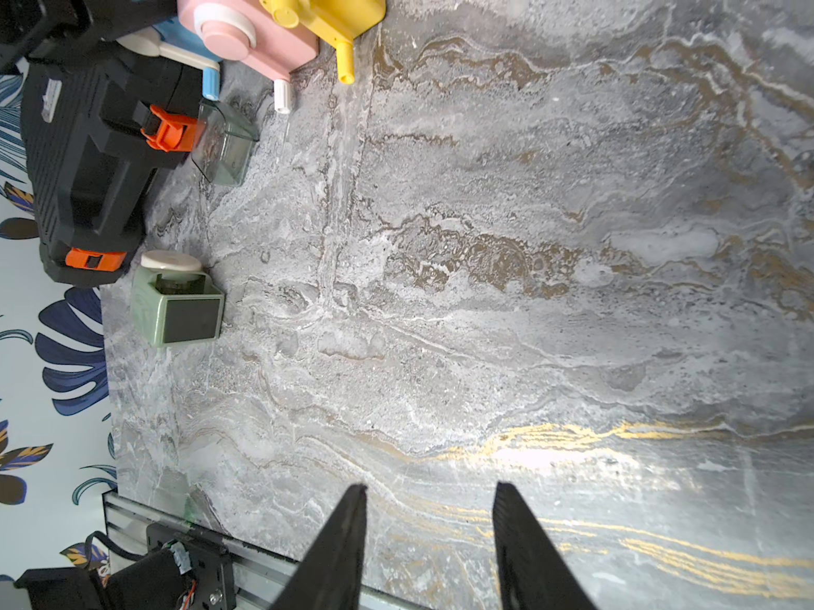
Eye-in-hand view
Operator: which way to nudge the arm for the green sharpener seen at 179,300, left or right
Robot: Left
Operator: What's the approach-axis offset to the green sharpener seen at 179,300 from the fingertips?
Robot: 21.8 cm
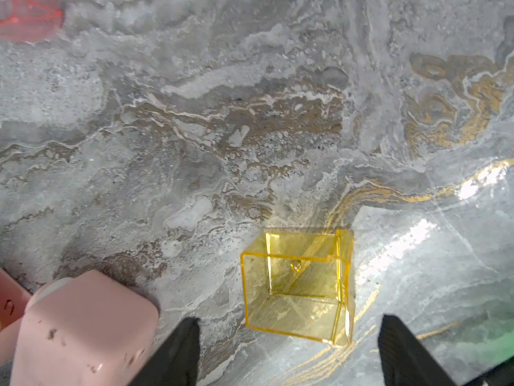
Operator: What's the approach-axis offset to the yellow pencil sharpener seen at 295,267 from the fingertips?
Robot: 8.1 cm
